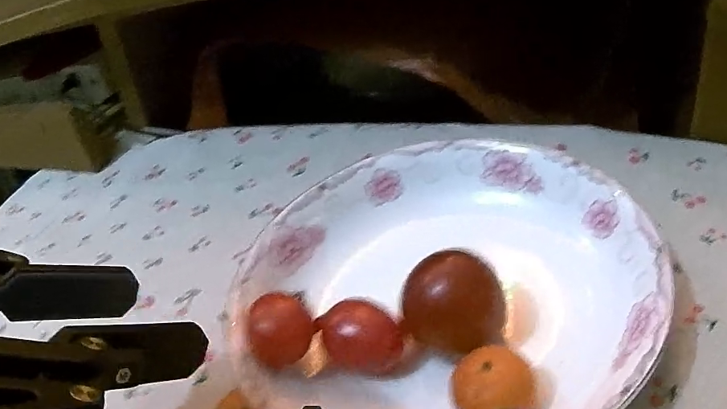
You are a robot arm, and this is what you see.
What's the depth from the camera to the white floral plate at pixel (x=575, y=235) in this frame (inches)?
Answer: 10.5 inches.
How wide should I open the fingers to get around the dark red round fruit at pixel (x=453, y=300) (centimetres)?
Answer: 4.1 centimetres.
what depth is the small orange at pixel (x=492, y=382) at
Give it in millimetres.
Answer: 203 millimetres.
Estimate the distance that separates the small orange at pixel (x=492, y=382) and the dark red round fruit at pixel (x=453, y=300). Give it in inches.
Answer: 1.4 inches.
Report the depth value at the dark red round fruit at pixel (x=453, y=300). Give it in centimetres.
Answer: 22.0 centimetres.
